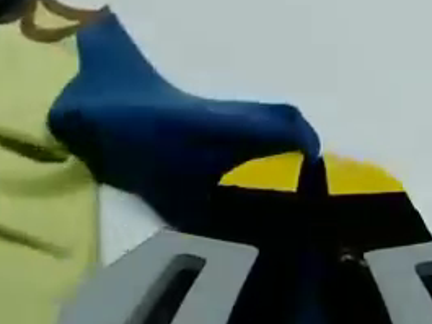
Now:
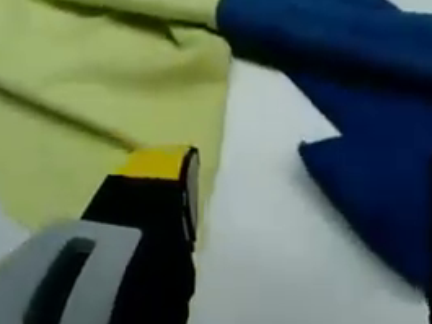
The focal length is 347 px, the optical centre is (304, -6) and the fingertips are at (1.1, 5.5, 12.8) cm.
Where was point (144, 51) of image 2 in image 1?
[27, 167]
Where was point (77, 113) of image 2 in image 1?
out of view
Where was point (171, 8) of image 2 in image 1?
[39, 136]
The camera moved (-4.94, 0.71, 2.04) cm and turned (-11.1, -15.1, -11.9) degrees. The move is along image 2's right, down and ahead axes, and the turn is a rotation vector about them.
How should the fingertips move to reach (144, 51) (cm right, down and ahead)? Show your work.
Match in image 1: (27, 167)
Lens distortion: too large to triangulate
Depth ≈ 19.9 cm
Right of the camera ≈ -10.1 cm
Down from the camera ≈ 3.6 cm
Offset = (right, down, depth) - fingertips = (-10.1, 3.6, 19.9) - (1.1, 5.5, 12.8) = (-11.2, -1.9, 7.1) cm
Between the fingers? no
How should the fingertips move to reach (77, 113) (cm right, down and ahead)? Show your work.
Match in image 1: out of view, so can't triangulate
Depth ≈ 16.8 cm
Right of the camera ≈ -13.8 cm
Down from the camera ≈ 7.2 cm
Offset = (right, down, depth) - fingertips = (-13.8, 7.2, 16.8) - (1.1, 5.5, 12.8) = (-14.9, 1.7, 4.0) cm
Between the fingers? no
